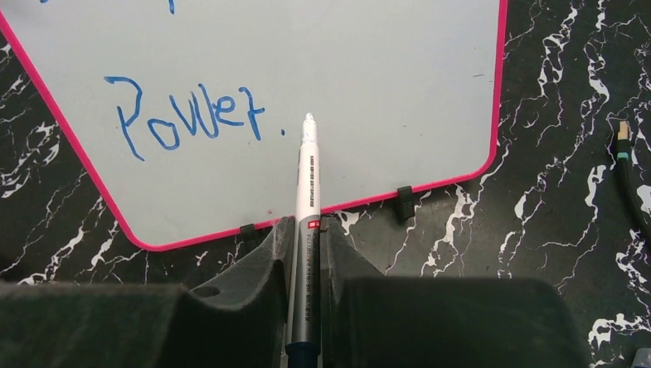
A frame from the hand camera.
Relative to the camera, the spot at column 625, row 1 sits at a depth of 46.0 cm.
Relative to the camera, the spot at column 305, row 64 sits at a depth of 26.7 cm.
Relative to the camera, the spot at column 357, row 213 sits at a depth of 36.4 cm.
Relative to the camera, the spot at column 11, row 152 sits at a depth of 41.1 cm.
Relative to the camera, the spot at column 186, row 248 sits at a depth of 35.8 cm.
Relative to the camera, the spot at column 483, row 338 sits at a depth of 3.0 cm.
